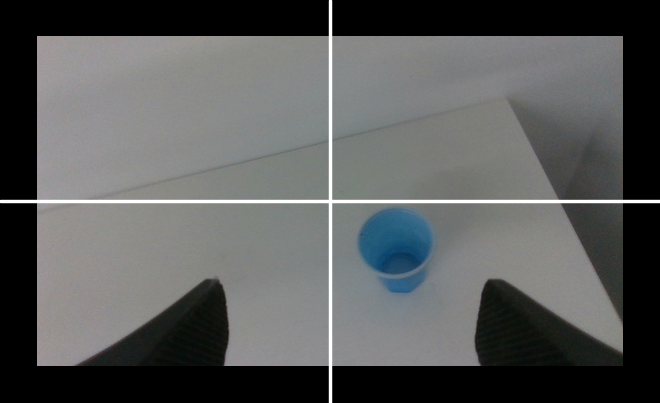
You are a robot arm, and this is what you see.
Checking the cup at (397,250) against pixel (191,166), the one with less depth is the cup at (397,250).
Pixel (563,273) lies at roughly 39.4 cm from the camera.
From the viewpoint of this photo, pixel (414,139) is 52.2 cm away.
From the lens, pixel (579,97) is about 54.4 cm away.
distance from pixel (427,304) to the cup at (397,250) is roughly 6.2 cm
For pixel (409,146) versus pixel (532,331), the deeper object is pixel (409,146).
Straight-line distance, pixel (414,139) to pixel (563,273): 22.6 cm.
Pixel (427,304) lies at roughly 40.9 cm from the camera.
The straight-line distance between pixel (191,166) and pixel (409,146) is 28.9 cm.
